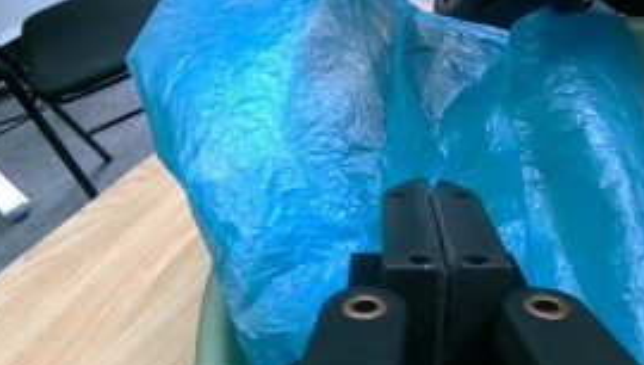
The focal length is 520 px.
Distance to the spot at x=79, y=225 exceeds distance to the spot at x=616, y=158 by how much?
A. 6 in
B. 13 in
B
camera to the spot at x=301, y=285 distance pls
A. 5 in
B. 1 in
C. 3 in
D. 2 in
A
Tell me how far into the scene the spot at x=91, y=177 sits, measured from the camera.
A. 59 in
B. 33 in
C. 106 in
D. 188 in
A
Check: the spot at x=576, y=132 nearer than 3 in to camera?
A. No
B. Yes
A
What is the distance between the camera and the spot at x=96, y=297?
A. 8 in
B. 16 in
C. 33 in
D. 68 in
B
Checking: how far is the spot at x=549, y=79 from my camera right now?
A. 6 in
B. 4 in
A
